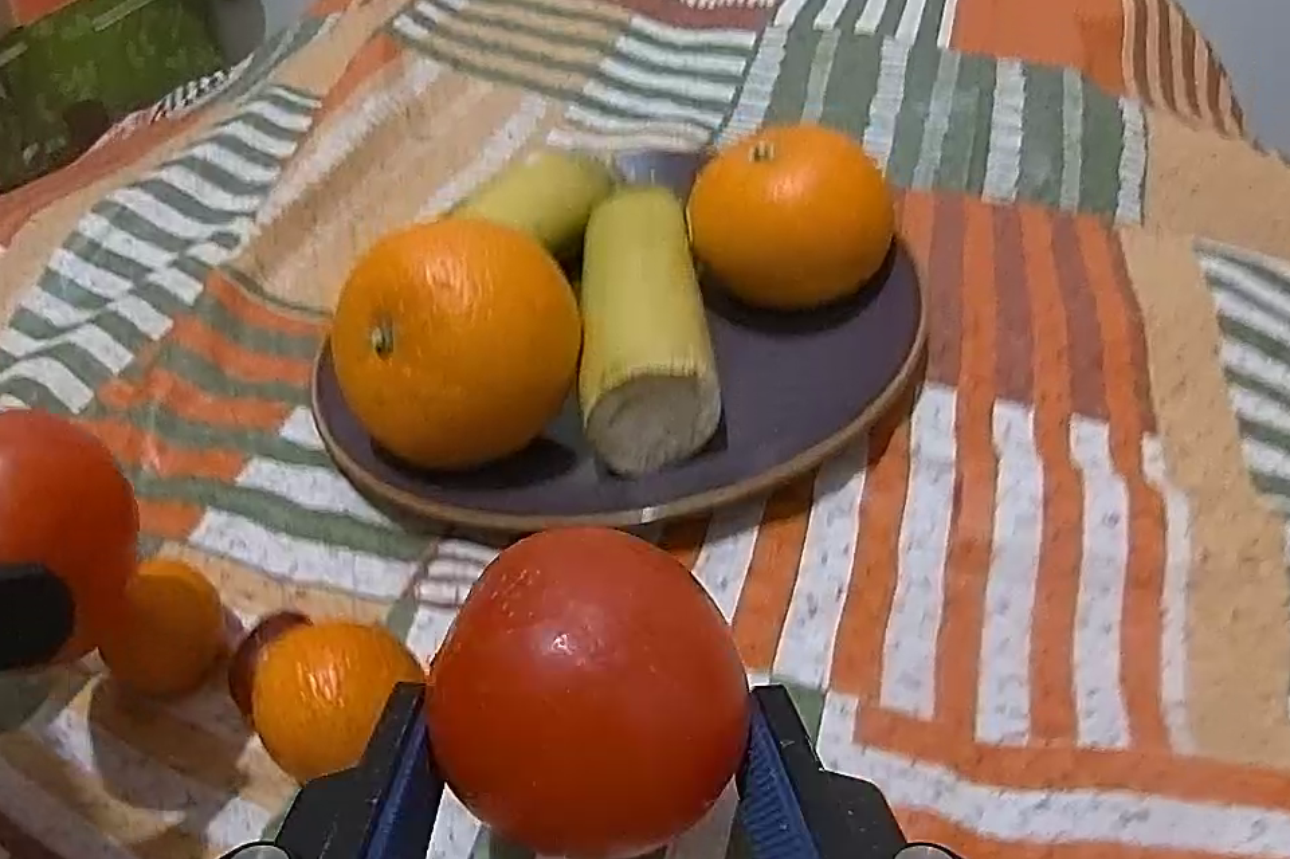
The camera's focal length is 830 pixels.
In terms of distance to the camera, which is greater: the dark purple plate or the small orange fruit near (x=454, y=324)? The dark purple plate, it's more distant.
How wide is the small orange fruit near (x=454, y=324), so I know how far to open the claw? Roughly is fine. I'd say 6 cm.
